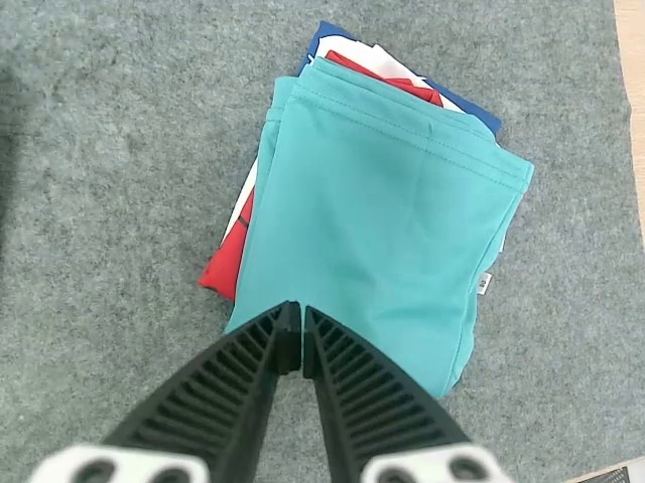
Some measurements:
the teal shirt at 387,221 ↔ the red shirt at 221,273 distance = 104 millimetres.
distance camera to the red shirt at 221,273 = 275 millimetres.
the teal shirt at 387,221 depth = 261 millimetres.
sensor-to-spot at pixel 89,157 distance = 275 millimetres.
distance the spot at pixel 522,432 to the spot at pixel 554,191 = 192 millimetres.
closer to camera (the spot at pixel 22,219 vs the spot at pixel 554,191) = The spot at pixel 22,219.
